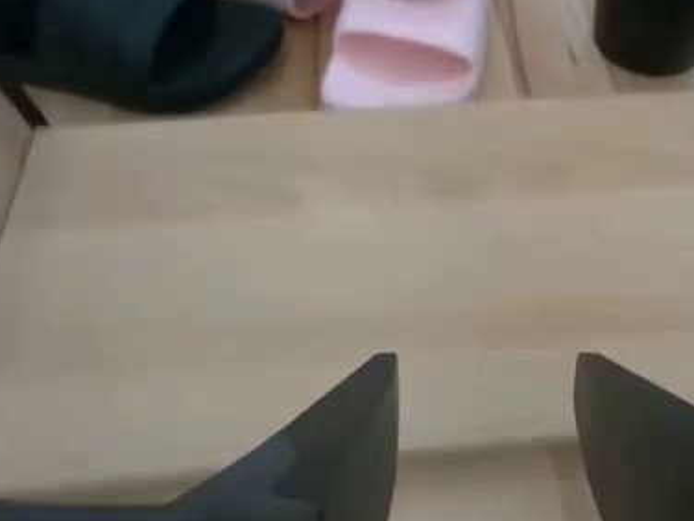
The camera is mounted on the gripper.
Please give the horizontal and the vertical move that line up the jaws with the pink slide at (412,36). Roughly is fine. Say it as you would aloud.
left: three centimetres, up: six centimetres
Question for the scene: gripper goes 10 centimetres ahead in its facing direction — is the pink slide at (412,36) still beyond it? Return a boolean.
true
